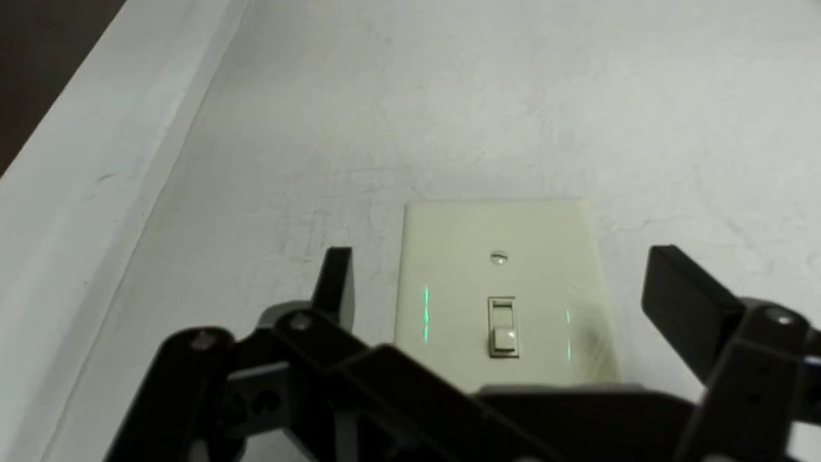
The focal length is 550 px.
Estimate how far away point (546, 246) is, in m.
0.220
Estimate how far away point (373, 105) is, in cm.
29.1
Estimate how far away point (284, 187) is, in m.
0.263
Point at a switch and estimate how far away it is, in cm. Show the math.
Pixel: (505, 276)
Edge pixels: (397, 299), (603, 289)
Size in pixels = √((603 − 397)² + (299 − 289)²) = 206 px
True size ≈ 7.8 cm
Distance = focal length × true size / size in pixels = 550 × 7.8 / 206 = 20.8 cm
